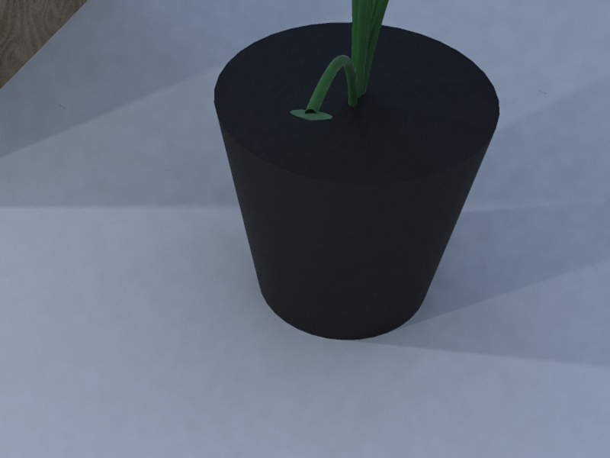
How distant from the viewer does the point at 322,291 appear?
1.398ft

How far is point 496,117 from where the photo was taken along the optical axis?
1.319ft

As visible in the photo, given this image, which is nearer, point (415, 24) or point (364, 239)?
point (364, 239)

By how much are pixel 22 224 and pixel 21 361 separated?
0.319ft

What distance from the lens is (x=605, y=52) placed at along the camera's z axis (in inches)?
25.89

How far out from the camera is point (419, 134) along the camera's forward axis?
39.2 centimetres

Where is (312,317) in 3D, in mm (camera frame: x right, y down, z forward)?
(3, 41, 445)

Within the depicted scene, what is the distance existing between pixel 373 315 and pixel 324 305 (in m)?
0.024

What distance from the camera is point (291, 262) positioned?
0.418 meters

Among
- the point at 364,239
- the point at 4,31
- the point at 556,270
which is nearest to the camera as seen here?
the point at 364,239

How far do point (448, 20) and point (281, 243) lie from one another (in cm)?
33.4

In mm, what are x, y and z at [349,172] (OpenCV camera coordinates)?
(17, -22, 372)

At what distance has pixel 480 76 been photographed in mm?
426

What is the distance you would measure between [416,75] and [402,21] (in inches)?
10.60

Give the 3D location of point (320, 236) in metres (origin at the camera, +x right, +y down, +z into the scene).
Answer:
(0.007, 0.003, 0.395)

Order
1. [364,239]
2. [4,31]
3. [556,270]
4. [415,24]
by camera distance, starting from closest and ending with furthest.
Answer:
[364,239] → [556,270] → [4,31] → [415,24]

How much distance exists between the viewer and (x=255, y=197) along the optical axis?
1.318 ft

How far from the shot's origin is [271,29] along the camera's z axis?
2.193 ft

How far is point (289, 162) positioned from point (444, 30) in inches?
13.22

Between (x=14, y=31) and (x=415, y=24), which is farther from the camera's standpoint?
(x=415, y=24)

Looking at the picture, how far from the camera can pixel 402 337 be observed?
0.457m
